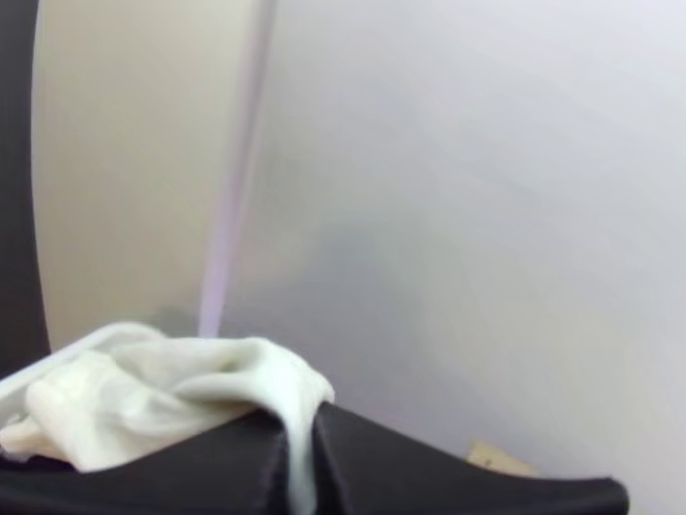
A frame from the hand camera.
farther-by the surface at (38,200) vs the surface at (391,12): 0.400 m
the surface at (107,136) distance from lens: 0.658 m
estimated 3D distance, the surface at (107,136) to the surface at (38,200): 0.327 m
more distant of the surface at (375,457) / the surface at (161,196): the surface at (161,196)
distance between the surface at (161,196) and the surface at (119,256): 0.185 m
farther one between the surface at (119,256) and the surface at (665,224): the surface at (119,256)
real distance the surface at (375,457) to the surface at (665,224): 0.457 m
